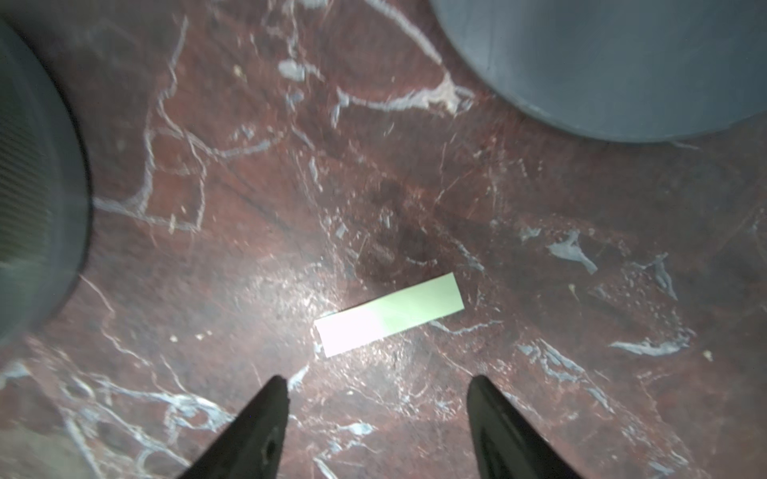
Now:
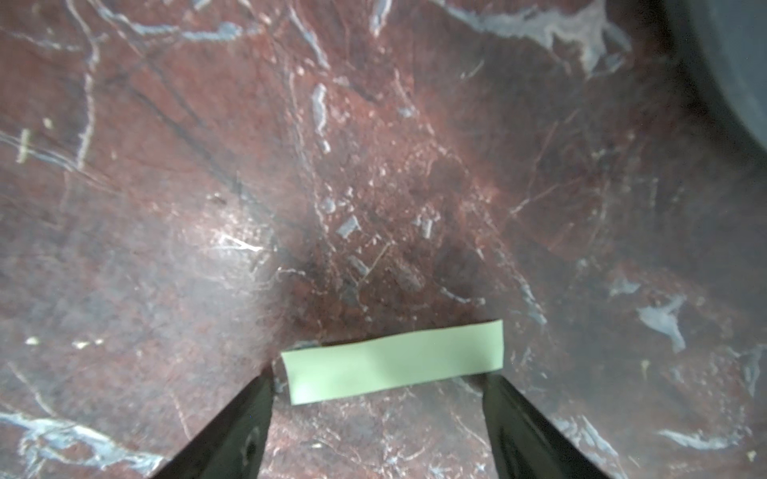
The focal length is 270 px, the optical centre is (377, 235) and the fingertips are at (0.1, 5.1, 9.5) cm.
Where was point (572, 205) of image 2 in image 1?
[472, 187]
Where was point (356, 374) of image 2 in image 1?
[364, 328]
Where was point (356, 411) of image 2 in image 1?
[371, 359]
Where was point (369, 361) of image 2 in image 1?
[370, 317]
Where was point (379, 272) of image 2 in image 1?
[364, 255]
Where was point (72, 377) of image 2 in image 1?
[195, 361]
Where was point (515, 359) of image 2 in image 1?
[471, 300]
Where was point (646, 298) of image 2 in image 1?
[550, 237]
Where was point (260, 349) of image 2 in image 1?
[302, 321]
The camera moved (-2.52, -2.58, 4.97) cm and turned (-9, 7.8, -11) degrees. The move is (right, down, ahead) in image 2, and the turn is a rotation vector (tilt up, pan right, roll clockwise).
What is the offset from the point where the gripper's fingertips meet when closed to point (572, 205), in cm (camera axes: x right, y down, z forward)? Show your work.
Match in image 1: (472, 187)
Lens distortion: small
With the camera's turn undone = (472, 187) rotated by (9, -7.8, 11) degrees = (446, 161)
Disparity in x = 446 − 572 = -126 px
Pixels from centre = 446 − 377 = 69 px
Depth = (focal length × move right − pixels from centre × move ahead) / disparity = (270 × (-2.52) − 69 × 4.97) / (-126) = (-680.4 − 342.93) / (-126) = -1023.33 / (-126) = 8.1 cm
Right of the camera = (x − centre x) × depth / focal length = (572 − 377) × 8.1 / 270 = 5.8 cm
Down from the camera = (y − centre y) × depth / focal length = (205 − 235) × 8.1 / 270 = -0.9 cm
Offset = (right, down, depth) − fingertips = (5.8, -0.9, 8.1) − (0.1, 5.1, 9.5) = (5.7, -6.0, -1.4) cm
Between the fingers? no
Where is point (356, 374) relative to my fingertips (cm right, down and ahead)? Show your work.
Match in image 1: (364, 328)
Lens distortion: small
With the camera's turn undone = (364, 328) rotated by (9, -7.8, 11) degrees = (315, 277)
Disparity in y = 277 − 374 = -97 px
Pixels from centre = 277 − 235 = 42 px
Depth = (focal length × move down − pixels from centre × move ahead) / disparity = (270 × (-2.58) − 42 × 4.97) / (-97) = (-696.6 − 208.74) / (-97) = -905.34 / (-97) = 9.3 cm
Right of the camera ≈ -0.7 cm
Down from the camera ≈ 4.5 cm
Offset = (right, down, depth) − fingertips = (-0.7, 4.5, 9.3) − (0.1, 5.1, 9.5) = (-0.8, -0.6, -0.2) cm
Between the fingers? yes
